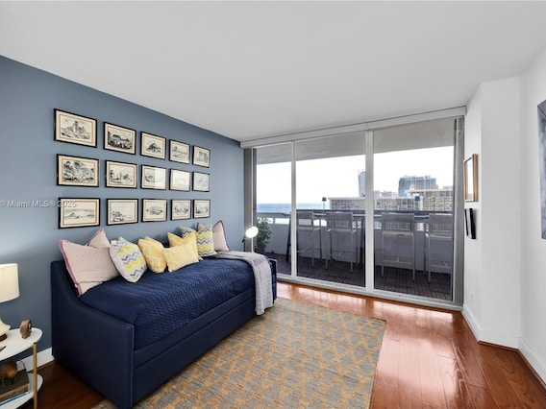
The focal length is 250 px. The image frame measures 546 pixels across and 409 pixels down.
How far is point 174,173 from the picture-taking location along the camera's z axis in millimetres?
3383

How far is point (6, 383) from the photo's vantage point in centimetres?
159

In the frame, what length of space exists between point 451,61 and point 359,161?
183 cm

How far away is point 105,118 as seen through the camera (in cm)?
257

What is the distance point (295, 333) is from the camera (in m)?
2.66

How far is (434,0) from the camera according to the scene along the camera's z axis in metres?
1.51

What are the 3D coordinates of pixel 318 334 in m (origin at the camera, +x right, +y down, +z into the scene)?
(0.47, 1.36, 2.65)

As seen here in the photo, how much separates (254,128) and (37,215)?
2.89 meters

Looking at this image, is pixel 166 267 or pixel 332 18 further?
pixel 166 267

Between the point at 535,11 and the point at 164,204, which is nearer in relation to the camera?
the point at 535,11

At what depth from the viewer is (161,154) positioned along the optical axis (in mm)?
3182

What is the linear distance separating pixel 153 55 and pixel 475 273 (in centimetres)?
376

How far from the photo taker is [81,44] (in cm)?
178

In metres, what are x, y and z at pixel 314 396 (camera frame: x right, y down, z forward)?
(0.29, 1.37, 1.80)

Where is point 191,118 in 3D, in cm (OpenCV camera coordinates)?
(-114, -120, 343)

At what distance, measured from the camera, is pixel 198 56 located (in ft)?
6.48

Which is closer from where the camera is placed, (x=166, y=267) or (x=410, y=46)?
(x=410, y=46)

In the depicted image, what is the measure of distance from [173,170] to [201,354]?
227 cm

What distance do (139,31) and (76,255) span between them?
1.84m

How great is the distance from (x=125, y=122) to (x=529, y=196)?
159 inches

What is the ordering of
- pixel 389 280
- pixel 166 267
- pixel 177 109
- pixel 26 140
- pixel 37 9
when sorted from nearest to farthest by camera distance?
1. pixel 37 9
2. pixel 26 140
3. pixel 166 267
4. pixel 177 109
5. pixel 389 280

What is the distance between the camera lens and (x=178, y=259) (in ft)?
8.81

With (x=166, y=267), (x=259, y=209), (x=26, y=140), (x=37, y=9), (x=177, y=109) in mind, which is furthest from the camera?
(x=259, y=209)
